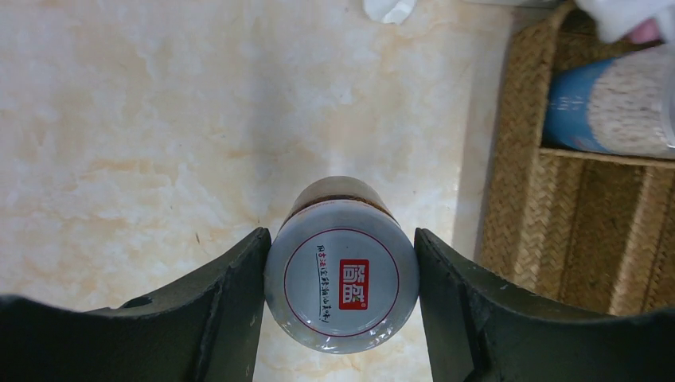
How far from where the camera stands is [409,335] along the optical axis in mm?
324

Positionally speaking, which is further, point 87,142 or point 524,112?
point 87,142

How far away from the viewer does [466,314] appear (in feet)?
0.278

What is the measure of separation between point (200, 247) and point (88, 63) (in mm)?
175

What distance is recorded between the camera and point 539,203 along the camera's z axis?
305mm

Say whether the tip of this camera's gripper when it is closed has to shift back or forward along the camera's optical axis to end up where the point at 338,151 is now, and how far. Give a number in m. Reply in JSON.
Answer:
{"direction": "forward", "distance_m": 0.144}

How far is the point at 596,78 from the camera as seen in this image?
0.657 ft

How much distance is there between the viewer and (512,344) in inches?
2.46

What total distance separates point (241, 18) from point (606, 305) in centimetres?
36.5

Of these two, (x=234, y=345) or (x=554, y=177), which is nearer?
(x=234, y=345)

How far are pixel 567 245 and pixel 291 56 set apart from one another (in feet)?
0.970

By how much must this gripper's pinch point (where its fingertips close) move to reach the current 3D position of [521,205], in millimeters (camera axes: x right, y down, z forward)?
(129, -9, 98)

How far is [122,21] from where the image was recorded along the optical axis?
10.61 inches

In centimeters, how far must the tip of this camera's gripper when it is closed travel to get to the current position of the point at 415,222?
17.0

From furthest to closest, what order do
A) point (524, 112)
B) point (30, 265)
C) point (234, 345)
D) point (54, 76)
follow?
point (30, 265)
point (54, 76)
point (524, 112)
point (234, 345)

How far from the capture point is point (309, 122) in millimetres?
288

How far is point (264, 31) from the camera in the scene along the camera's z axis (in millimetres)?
275

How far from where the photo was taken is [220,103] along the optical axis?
28.3cm

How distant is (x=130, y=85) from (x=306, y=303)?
9.95 inches

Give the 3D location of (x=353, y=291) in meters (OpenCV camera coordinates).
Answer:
(0.004, 0.038, 0.129)

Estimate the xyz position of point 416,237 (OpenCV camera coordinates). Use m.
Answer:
(0.030, 0.019, 0.139)

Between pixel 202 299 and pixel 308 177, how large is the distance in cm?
22.3

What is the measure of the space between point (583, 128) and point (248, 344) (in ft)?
0.731

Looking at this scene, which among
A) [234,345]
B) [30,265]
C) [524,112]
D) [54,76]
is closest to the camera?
[234,345]

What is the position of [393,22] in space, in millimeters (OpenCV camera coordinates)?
(41, -136, 277)

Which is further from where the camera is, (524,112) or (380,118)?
(380,118)

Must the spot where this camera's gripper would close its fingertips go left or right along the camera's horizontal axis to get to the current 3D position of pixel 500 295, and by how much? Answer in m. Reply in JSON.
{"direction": "right", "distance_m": 0.035}
